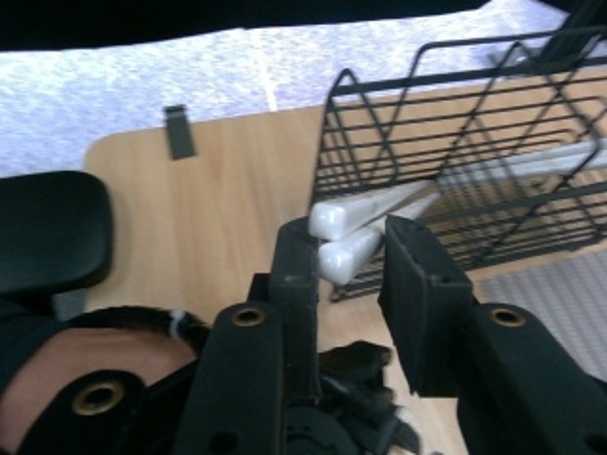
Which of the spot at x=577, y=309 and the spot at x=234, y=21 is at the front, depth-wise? the spot at x=577, y=309
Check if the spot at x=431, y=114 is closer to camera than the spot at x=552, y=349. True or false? false
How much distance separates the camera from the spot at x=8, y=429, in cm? 17.0 cm
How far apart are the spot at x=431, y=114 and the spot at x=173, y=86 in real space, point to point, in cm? 105.1 cm
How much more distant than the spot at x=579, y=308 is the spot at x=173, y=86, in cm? 95.1 cm
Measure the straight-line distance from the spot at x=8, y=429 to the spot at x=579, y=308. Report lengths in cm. 34.8 cm
